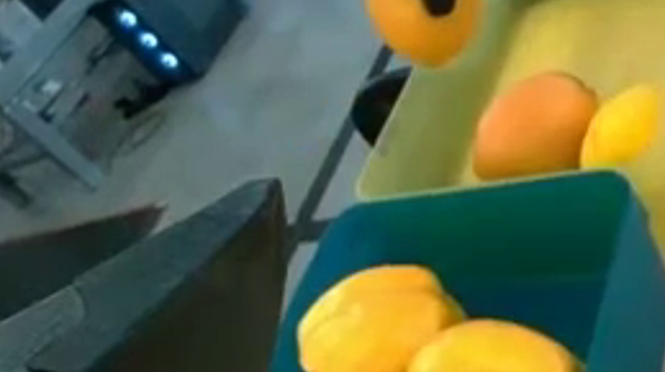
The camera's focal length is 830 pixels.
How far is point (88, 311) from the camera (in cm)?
7.0
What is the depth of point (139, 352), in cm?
6.7
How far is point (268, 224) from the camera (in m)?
0.097
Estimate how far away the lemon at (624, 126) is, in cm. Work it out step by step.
True span: about 3.5 cm
Edges: (589, 126), (658, 126)
Apparent span = 658 - 589 = 69 px
Distance = focal length * true span / apparent span = 830 * 3.5 / 69 = 42.1 cm
